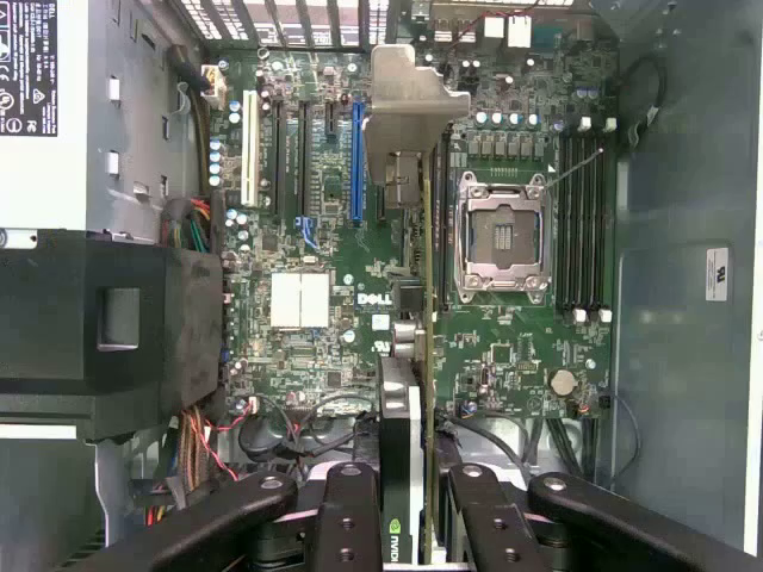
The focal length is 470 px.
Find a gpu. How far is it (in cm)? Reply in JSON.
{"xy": [402, 441], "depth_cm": 12.9}
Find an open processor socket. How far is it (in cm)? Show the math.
Location: (501, 234)
Edges: (501, 291), (504, 185)
Apparent span = sqrt((504 - 501)^2 + (291 - 185)^2) = 106 px
Real span ≈ 8.3 cm
Distance = focal length * real span / apparent span = 470 * 8.3 / 106 = 36.8 cm
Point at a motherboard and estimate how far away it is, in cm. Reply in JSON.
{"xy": [298, 358], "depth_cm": 36.8}
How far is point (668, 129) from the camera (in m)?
0.329
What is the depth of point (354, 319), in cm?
36.9
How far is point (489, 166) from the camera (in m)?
0.369
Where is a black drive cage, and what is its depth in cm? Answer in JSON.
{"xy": [107, 323], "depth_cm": 23.4}
